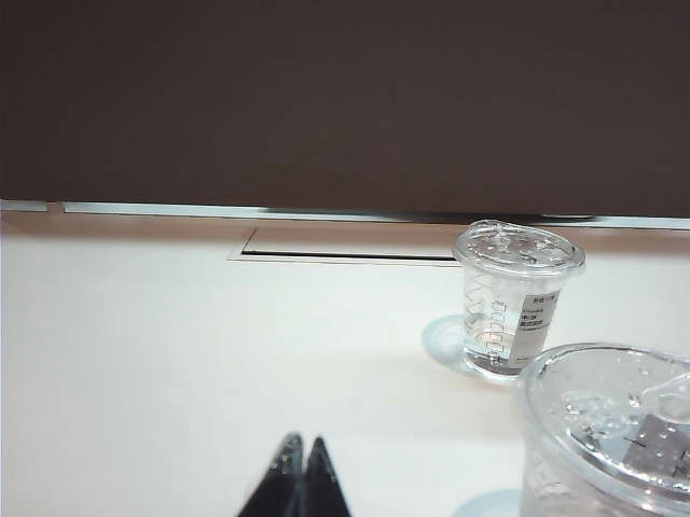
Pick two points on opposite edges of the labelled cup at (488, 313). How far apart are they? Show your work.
Physical size ≈ 12.5 cm
Edges: (465, 361), (532, 228)
Apparent size = sqrt((532 - 465)^2 + (361 - 228)^2) = 149 px
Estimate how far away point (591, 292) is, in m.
0.562
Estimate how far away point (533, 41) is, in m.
0.611
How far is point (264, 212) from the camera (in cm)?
76.9
